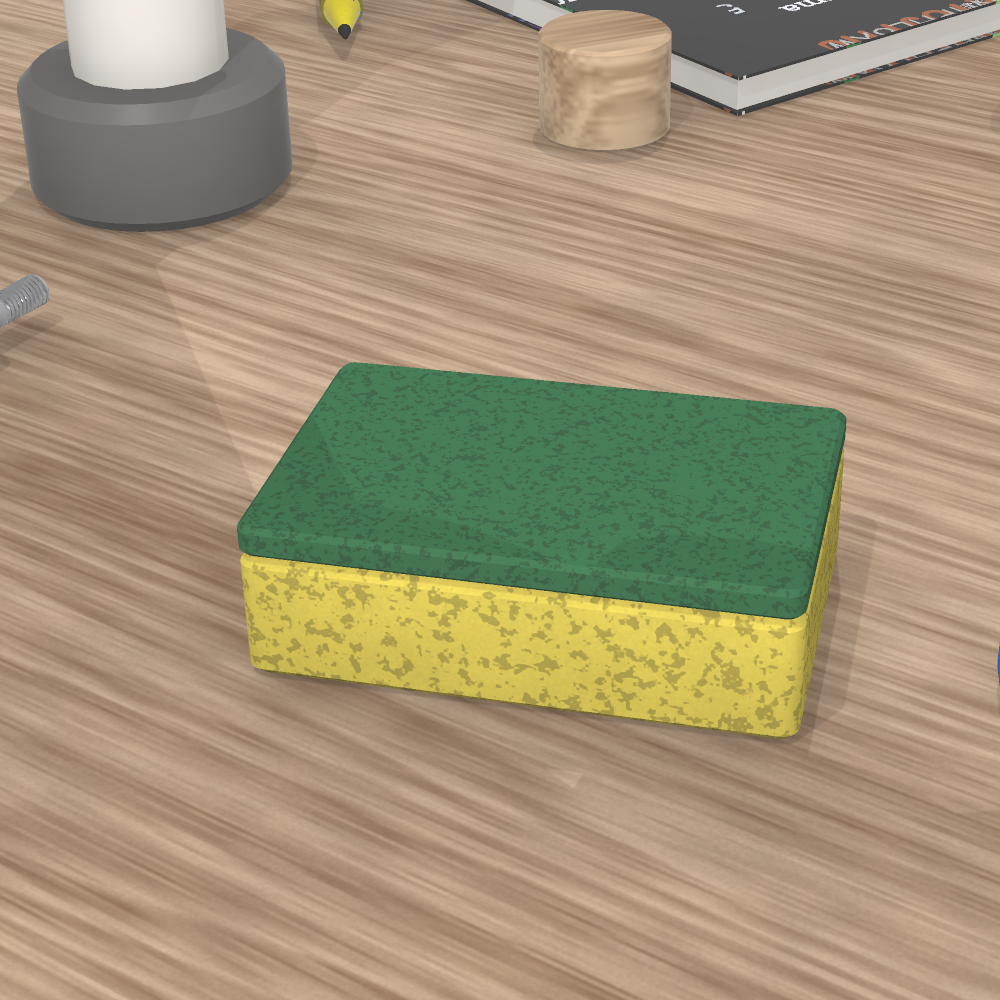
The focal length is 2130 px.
Input: i need the depth for the point at (263, 160)
Output: 56.1 cm
Input: Can you tell how far the sponge at (550, 546) is from the camera?
Output: 36.4 cm
Input: Let me know the depth of the cylinder at (604, 80).
Output: 58.5 cm
